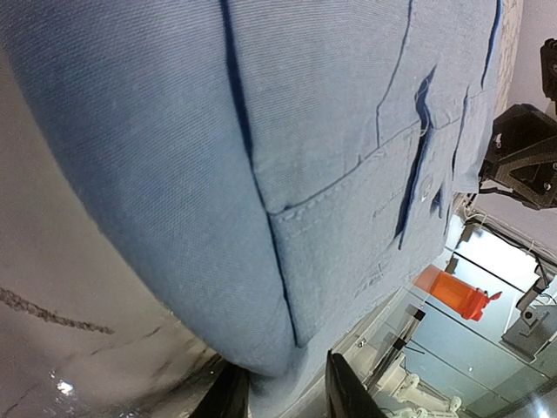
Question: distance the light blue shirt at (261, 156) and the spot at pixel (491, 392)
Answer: 4.33m.

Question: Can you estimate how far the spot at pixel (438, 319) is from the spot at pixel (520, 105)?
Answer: 3.46m.

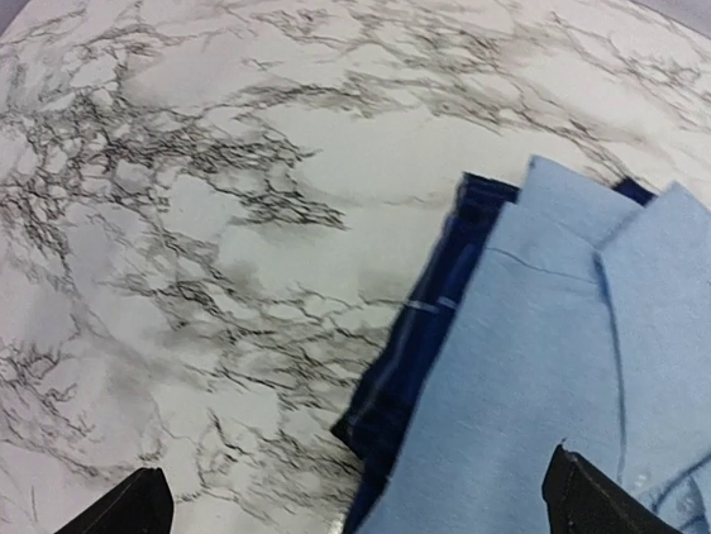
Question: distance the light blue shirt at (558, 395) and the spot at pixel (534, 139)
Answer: 0.19m.

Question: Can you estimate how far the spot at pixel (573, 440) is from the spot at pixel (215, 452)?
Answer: 0.19m.

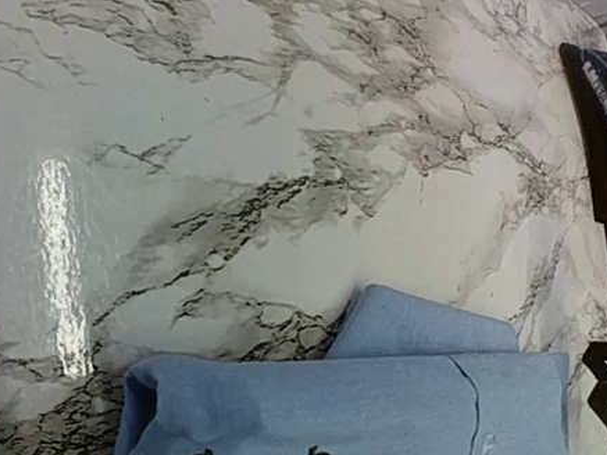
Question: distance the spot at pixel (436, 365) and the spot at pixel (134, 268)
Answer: 0.13m.

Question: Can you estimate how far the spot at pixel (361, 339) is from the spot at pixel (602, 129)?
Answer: 0.35m.

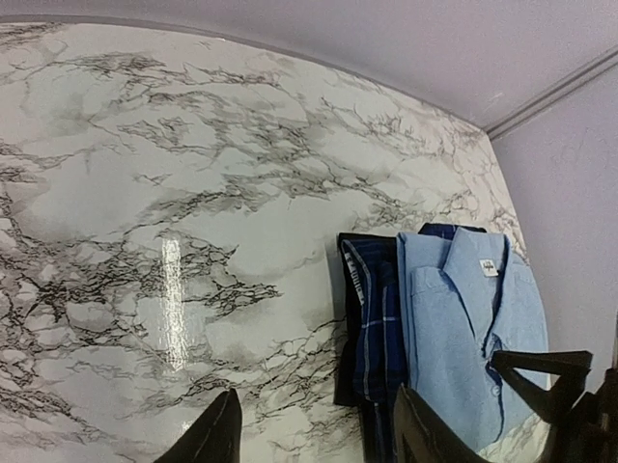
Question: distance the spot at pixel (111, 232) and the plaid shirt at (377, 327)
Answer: 0.24m.

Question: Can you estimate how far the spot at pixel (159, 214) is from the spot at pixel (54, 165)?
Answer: 0.11m.

